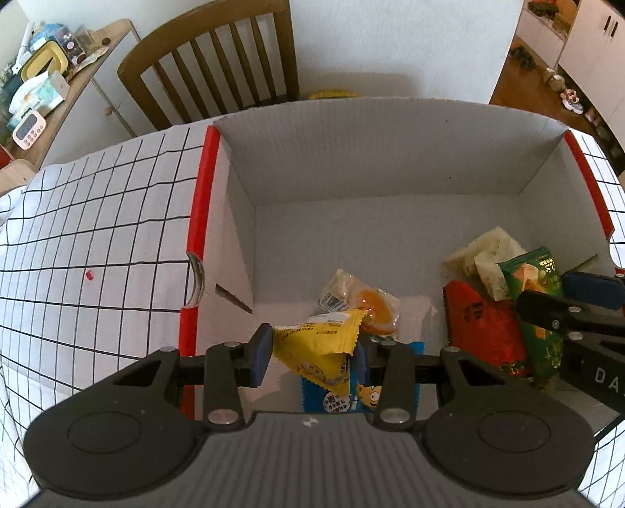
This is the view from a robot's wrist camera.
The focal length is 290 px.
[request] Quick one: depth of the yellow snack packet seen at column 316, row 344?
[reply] Roughly 5.0 inches
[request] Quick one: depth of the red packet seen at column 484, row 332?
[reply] Roughly 6.4 inches
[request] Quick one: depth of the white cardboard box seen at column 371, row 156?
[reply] Roughly 8.2 inches
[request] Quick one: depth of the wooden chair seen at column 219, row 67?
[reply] Roughly 25.2 inches
